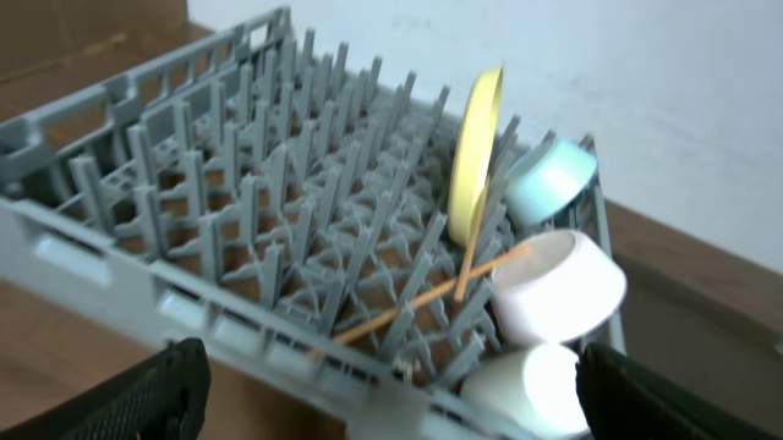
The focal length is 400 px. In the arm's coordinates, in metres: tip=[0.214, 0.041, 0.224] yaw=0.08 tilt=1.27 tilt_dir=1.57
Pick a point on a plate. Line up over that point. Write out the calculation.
Plate: at (475, 154)
Where the gripper would land: below the picture
Offset right in the picture ≈ 0.089 m
Offset up in the picture ≈ 0.228 m
Picture right, in the arm's axes = (cos(yaw), sin(yaw)) = (cos(0.08), sin(0.08)) = (0.997, 0.080)
Picture up, in the arm's axes = (-sin(yaw), cos(yaw)) = (-0.080, 0.997)
Move = offset right × picture right + offset up × picture up = 0.089 × (0.997, 0.080) + 0.228 × (-0.080, 0.997) = (0.070, 0.234) m
New position = tip + move = (0.214, 0.041) + (0.070, 0.234) = (0.284, 0.275) m
Distance to move = √(0.070² + 0.234²) = 0.244 m
Lined up before the move (within 0.02 m)? 0.244 ≥ 0.02, so no
